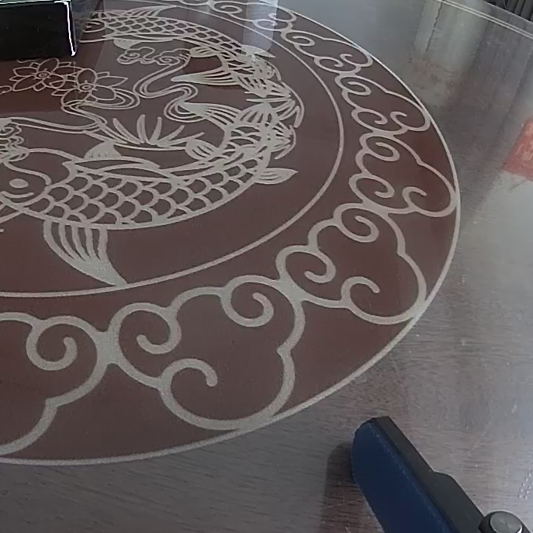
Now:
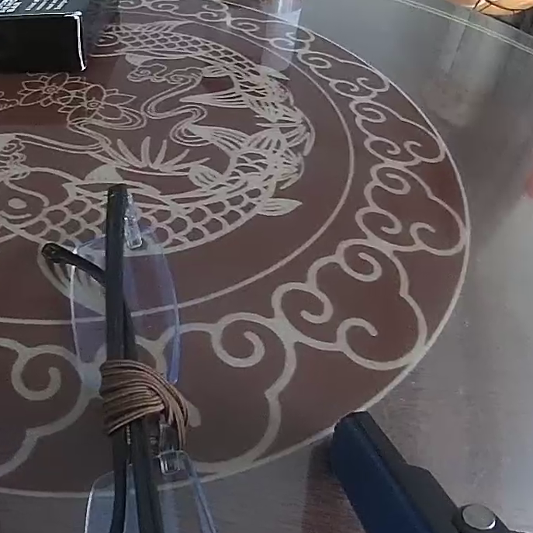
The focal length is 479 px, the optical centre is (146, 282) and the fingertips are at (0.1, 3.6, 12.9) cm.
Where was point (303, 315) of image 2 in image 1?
[308, 275]
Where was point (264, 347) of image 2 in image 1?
[273, 307]
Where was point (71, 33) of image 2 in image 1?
[61, 19]
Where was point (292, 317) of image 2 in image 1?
[297, 278]
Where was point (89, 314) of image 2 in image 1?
[100, 285]
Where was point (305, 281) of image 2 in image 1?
[306, 244]
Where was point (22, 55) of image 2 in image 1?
[13, 42]
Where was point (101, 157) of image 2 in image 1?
[98, 136]
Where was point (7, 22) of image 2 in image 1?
out of view
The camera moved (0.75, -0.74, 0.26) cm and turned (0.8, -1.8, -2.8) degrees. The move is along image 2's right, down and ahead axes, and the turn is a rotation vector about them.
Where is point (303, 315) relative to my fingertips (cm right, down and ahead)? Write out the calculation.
Match in image 1: (308, 275)
Lens distortion: small
Corrected for the turn = (308, 275) rotated by (-0.8, 1.8, 2.8) degrees = (325, 290)
Shift in y = 290 - 315 = -25 px
Pixels from centre = 290 - 282 = 8 px
Depth = (focal length * move down - pixels from centre * move ahead) / shift = (479 * (-0.74) - 8 * 0.26) / (-25) = (-354.46 - 2.08) / (-25) = -356.54 / (-25) = 14.3 cm
Right of the camera = (x - centre x) * depth / focal length = (303 - 146) * 14.3 / 479 = 4.7 cm
Down from the camera = (y - centre y) * depth / focal length = (315 - 282) * 14.3 / 479 = 1.0 cm
Offset = (right, down, depth) - fingertips = (4.7, 1.0, 14.3) - (0.1, 3.6, 12.9) = (4.6, -2.6, 1.4) cm
Between the fingers? no
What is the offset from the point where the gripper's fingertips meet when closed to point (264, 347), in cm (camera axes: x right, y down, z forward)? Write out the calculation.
Match in image 1: (273, 307)
Lens distortion: small
Corrected for the turn = (273, 307) rotated by (-0.8, 1.8, 2.8) degrees = (288, 321)
Shift in y = 321 - 347 = -26 px
Pixels from centre = 321 - 282 = 39 px
Depth = (focal length * move down - pixels from centre * move ahead) / shift = (479 * (-0.74) - 39 * 0.26) / (-26) = (-354.46 - 10.14) / (-26) = -364.6 / (-26) = 14.0 cm
Right of the camera = (x - centre x) * depth / focal length = (264 - 146) * 14.0 / 479 = 3.4 cm
Down from the camera = (y - centre y) * depth / focal length = (347 - 282) * 14.0 / 479 = 1.9 cm
Offset = (right, down, depth) - fingertips = (3.4, 1.9, 14.0) - (0.1, 3.6, 12.9) = (3.3, -1.7, 1.1) cm
Between the fingers? maybe
